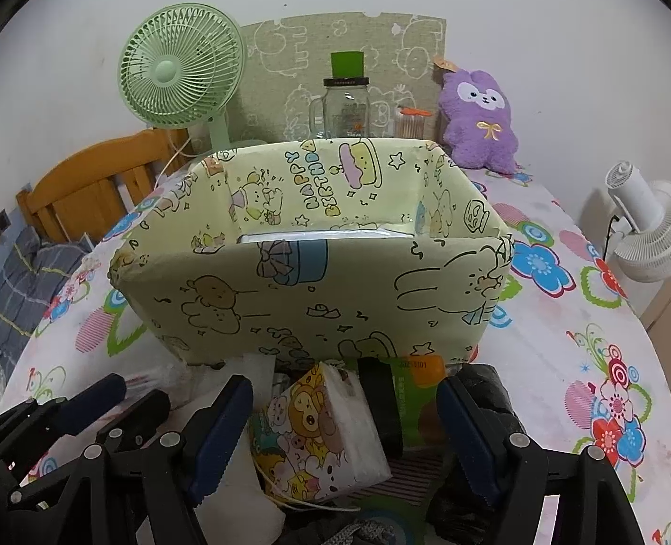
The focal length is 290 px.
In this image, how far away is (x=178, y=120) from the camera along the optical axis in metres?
0.36

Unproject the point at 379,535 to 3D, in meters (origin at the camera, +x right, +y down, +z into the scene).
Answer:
(0.017, 0.104, 0.080)

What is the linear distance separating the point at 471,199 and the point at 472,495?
0.14m

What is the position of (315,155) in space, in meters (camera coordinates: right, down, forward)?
(-0.016, -0.096, 0.224)

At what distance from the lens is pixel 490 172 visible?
0.42 metres

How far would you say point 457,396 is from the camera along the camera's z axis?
8.8 centimetres

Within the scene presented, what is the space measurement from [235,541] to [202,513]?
18mm

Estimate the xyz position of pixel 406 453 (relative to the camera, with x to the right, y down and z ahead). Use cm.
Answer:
(3.4, 8.7, 11.9)

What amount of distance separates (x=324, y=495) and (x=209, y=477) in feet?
0.14

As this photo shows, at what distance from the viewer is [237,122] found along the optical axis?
0.55 meters

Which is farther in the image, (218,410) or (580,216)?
(580,216)

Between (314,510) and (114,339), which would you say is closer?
(314,510)

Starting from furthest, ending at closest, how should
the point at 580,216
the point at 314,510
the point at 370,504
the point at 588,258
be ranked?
the point at 580,216
the point at 588,258
the point at 370,504
the point at 314,510

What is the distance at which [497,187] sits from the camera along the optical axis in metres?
0.37

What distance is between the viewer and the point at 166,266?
0.11 meters

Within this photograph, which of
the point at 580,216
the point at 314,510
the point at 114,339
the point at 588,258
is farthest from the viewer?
the point at 580,216

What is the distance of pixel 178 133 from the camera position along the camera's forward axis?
0.53m

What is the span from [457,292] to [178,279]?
121mm

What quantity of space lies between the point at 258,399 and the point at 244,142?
53.5cm

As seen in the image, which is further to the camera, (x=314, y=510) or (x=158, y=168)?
(x=158, y=168)

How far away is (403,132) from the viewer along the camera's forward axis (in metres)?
0.47

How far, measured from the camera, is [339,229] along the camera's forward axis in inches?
10.35

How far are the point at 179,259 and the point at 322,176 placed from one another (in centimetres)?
15.5
